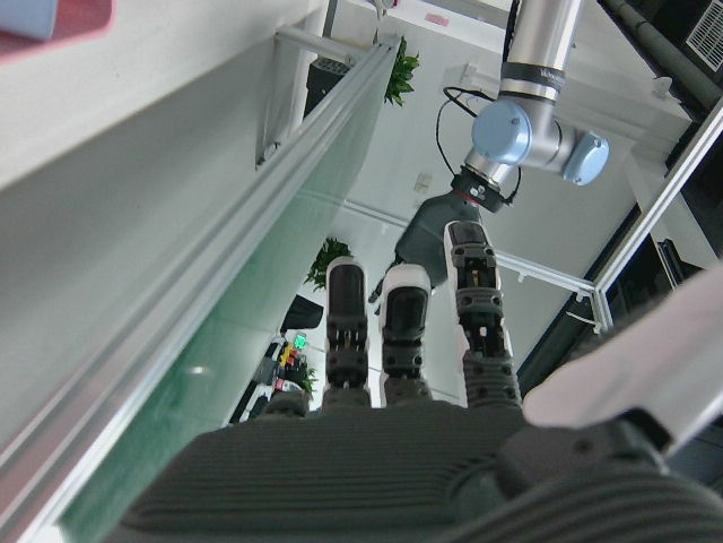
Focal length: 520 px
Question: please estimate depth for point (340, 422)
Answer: About 10 cm from the camera.

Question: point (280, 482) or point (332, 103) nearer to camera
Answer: Closer: point (280, 482)

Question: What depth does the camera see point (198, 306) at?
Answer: 39 cm, roughly.

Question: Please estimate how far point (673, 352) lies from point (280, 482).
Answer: That's roughly 7 cm.

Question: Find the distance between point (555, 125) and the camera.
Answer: Point (555, 125) sits about 73 cm away.

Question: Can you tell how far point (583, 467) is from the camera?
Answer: The depth is 8 cm.

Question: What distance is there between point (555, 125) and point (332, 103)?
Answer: The distance is about 32 cm.

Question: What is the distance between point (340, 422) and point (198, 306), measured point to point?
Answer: Looks like 31 cm.

